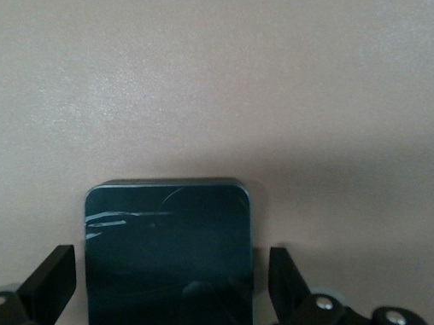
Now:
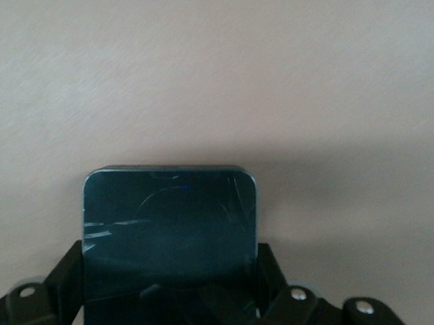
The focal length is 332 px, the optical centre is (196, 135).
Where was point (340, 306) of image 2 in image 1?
on the gripper
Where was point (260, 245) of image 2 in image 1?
on the gripper
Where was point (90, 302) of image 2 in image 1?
moved
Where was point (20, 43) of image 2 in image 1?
[60, 40]
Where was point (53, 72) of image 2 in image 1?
[93, 64]
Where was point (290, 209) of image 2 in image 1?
[353, 184]
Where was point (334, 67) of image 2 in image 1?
[385, 27]
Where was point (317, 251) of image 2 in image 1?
[387, 228]
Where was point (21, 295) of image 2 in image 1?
on the gripper
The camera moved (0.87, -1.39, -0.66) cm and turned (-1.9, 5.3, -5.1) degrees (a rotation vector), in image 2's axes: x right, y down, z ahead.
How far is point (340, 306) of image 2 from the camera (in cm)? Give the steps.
Match in image 1: it moves with the camera, so can't triangulate
Depth ≈ 16.6 cm
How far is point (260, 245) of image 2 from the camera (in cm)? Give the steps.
Match in image 1: it moves with the camera, so can't triangulate
Depth ≈ 14.5 cm
